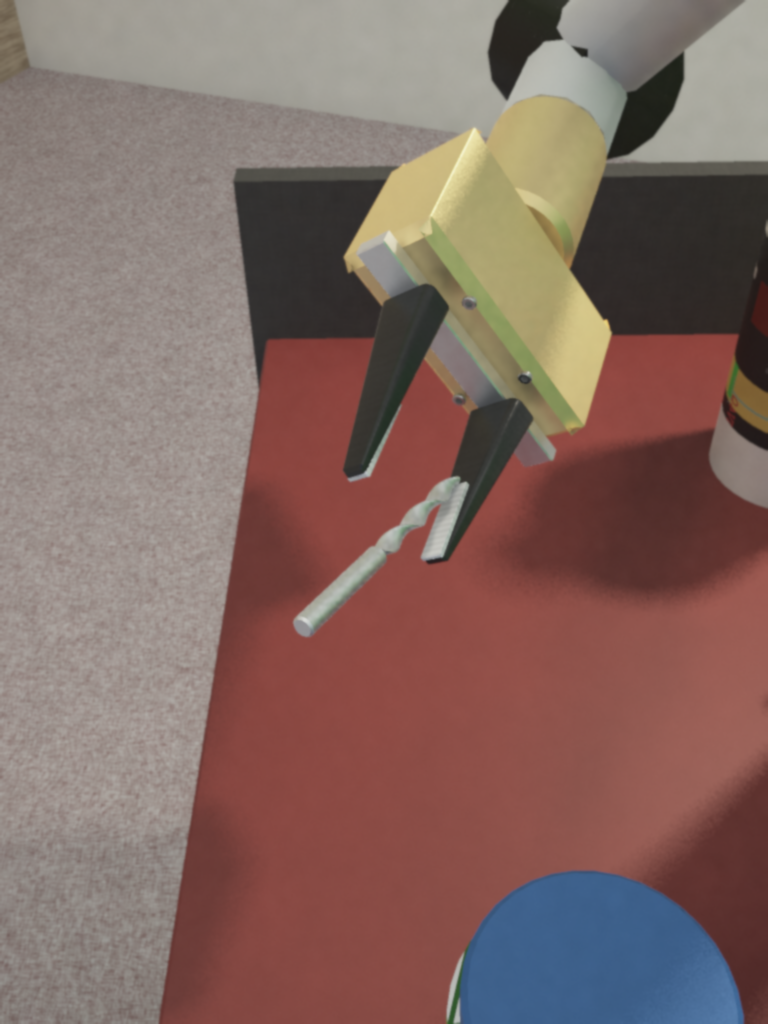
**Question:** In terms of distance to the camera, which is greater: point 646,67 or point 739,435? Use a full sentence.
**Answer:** In this photo, of point 646,67 and point 739,435, the more distant one is point 739,435.

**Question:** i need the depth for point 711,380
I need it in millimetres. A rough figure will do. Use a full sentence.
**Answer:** Point 711,380 has a depth from the camera of 718 millimetres.

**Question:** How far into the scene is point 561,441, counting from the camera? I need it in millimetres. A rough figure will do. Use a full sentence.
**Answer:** The camera sees point 561,441 at a depth of 673 millimetres.

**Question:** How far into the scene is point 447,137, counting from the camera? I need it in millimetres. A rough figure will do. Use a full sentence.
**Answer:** Seen from the camera, point 447,137 lies at a depth of 3241 millimetres.

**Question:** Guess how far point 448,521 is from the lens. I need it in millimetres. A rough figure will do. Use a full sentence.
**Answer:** The estimated depth of point 448,521 from the camera is 324 millimetres.

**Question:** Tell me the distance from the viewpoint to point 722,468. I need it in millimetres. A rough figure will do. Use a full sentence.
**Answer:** The depth of point 722,468 is 636 millimetres.

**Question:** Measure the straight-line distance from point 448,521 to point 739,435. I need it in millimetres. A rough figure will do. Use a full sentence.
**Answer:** Point 448,521 and point 739,435 are 346 millimetres apart.

